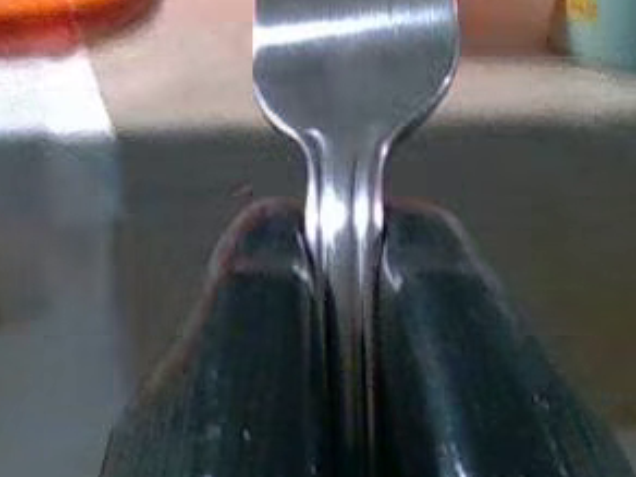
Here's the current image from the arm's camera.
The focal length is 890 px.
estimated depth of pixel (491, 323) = 7 cm
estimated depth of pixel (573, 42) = 36 cm
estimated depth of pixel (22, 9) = 36 cm
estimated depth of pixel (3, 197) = 27 cm
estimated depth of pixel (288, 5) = 12 cm
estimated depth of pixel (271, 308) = 7 cm
